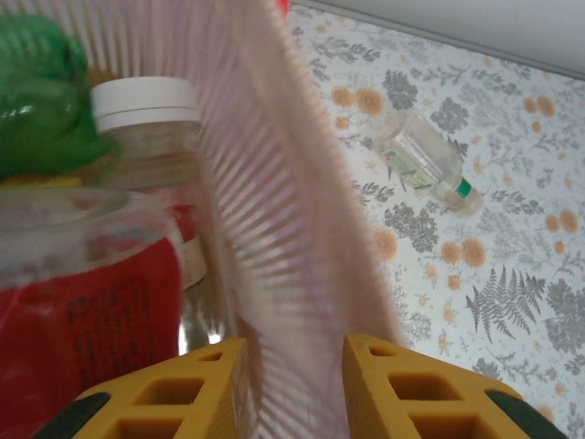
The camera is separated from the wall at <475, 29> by 608 millimetres.
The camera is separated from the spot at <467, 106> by 549 millimetres.
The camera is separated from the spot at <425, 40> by 547 millimetres.
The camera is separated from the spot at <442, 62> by 550 millimetres.
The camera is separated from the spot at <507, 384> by 468 millimetres.
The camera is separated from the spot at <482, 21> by 591 millimetres.
